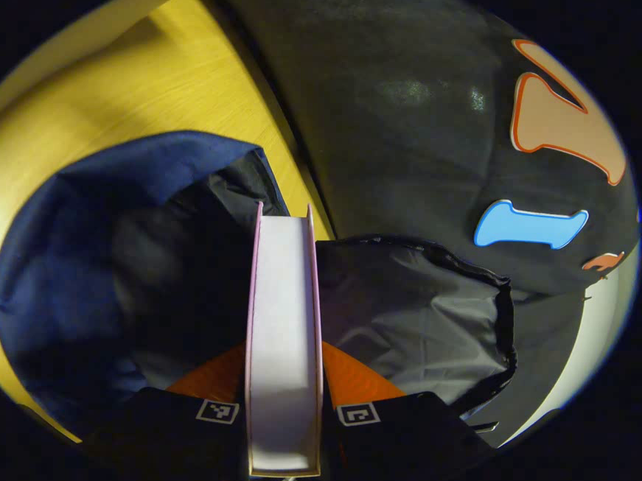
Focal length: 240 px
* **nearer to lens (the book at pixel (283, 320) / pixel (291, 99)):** book at pixel (283, 320)
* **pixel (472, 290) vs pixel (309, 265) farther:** pixel (472, 290)
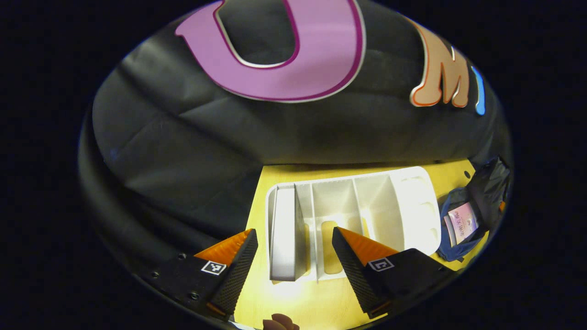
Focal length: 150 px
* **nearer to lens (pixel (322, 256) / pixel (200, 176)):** pixel (322, 256)
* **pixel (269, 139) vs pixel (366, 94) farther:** pixel (269, 139)
